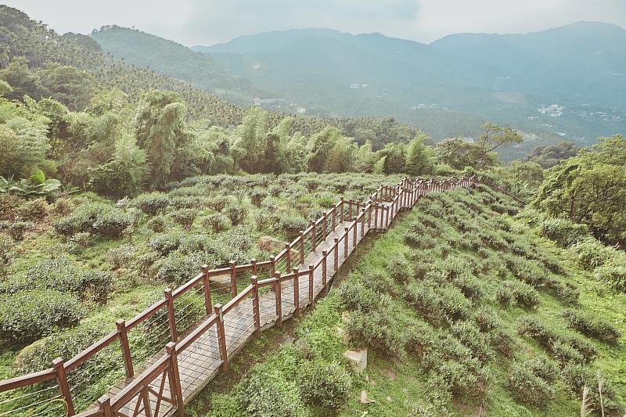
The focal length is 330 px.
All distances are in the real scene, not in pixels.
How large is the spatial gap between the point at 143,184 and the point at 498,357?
18.3 meters

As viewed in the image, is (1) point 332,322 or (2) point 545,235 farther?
(2) point 545,235

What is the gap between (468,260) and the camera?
1158 centimetres

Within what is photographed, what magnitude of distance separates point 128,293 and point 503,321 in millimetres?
9408

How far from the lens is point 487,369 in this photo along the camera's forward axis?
21.1 feet

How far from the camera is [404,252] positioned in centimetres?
1062

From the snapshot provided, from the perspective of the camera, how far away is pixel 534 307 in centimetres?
999

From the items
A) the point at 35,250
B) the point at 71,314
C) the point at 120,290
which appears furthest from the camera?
the point at 35,250

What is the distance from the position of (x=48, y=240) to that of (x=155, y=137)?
33.7ft

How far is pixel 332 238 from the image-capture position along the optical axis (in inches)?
403

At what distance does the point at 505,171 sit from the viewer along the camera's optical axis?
156 ft

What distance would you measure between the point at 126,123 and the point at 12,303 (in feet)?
56.4

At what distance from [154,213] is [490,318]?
11497 mm

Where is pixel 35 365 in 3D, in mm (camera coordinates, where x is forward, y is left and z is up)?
(4836, 4066, -2305)

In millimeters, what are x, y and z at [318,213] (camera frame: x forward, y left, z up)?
(11961, -213, -170)

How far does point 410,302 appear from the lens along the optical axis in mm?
8297

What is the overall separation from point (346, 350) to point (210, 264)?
3.85 meters

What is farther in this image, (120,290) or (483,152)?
(483,152)

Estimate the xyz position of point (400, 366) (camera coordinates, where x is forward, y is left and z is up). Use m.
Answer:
(6.27, -1.66, -3.00)

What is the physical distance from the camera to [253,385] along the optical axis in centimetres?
491

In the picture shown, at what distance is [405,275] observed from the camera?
9.17 m

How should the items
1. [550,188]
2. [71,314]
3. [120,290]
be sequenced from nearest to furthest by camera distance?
[71,314] < [120,290] < [550,188]

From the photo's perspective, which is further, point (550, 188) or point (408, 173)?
point (408, 173)
